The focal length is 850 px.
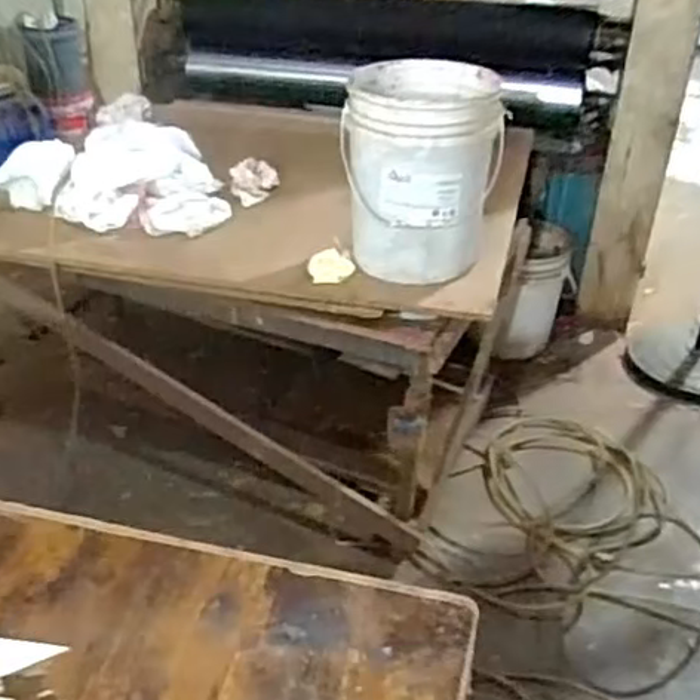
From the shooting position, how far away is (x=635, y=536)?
6.604 ft

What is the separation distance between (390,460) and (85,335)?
762 mm

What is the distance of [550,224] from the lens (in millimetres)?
2576

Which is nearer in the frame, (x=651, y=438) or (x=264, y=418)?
(x=264, y=418)

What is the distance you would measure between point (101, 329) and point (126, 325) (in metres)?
0.065

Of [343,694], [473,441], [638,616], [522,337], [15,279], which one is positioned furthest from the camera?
[522,337]

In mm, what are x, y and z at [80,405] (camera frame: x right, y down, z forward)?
(-650, 134, 2031)

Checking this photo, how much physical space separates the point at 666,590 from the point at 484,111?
1.113 m

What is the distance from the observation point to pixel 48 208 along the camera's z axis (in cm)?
207.7

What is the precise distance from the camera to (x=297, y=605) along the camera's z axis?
77.3 centimetres

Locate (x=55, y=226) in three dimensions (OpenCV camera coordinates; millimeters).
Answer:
(-707, -296, 2047)

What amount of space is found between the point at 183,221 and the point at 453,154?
706mm

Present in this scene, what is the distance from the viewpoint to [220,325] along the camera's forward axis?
1.871m

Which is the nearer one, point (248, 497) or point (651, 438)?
point (248, 497)

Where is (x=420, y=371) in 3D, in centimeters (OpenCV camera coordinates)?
(14.0, 4.4, 171.7)

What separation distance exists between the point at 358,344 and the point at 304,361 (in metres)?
0.150

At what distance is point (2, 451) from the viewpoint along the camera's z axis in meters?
2.441

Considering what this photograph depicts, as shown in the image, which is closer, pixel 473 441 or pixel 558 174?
pixel 473 441

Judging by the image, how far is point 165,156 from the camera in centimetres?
209.9

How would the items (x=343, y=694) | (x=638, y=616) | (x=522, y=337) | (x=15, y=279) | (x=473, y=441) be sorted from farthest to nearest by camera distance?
(x=522, y=337) → (x=473, y=441) → (x=15, y=279) → (x=638, y=616) → (x=343, y=694)

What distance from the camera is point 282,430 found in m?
1.894

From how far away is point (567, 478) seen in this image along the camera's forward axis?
2.187 meters

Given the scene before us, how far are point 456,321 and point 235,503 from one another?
69.8cm
